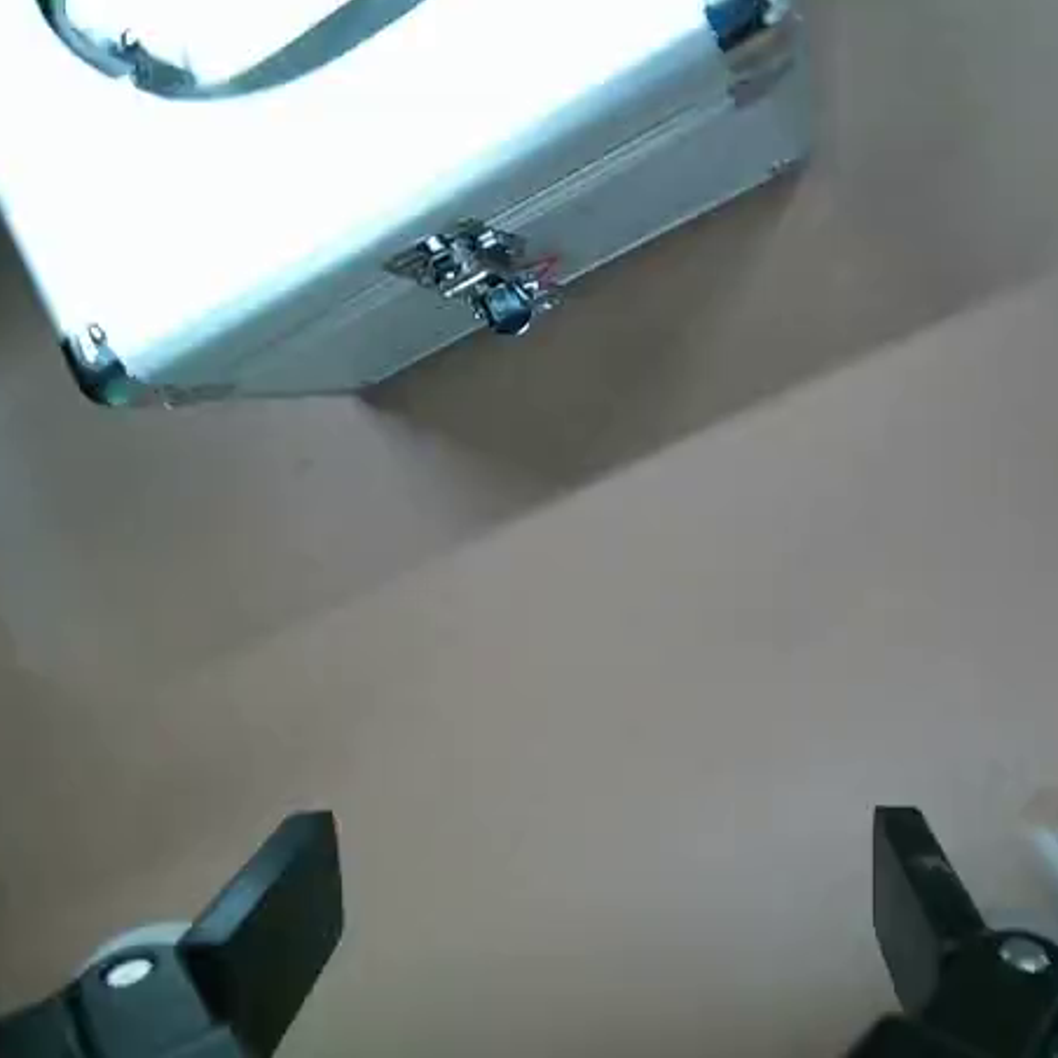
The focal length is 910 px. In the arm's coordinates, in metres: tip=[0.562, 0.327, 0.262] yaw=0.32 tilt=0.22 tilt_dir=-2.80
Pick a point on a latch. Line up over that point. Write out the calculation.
Latch: pixel (483, 272)
Spot straight below the gripper: (769, 554)
Offset right in the image ≈ -0.081 m
Offset up in the image ≈ 0.111 m
Image right, in the arm's axes = (cos(yaw), sin(yaw)) = (cos(0.32), sin(0.32)) = (0.949, 0.315)
Image up, in the arm's axes = (-sin(yaw), cos(yaw)) = (-0.315, 0.949)
Move = offset right · image right + offset up · image up = -0.081 · (0.949, 0.315) + 0.111 · (-0.315, 0.949) = (-0.112, 0.080) m
Goal = tip + move = (0.562, 0.327) + (-0.112, 0.080) = (0.450, 0.407) m
Distance to move = √((-0.112)² + 0.080²) = 0.138 m
Lined up already (within 0.02 m)? 0.138 ≥ 0.02, so no
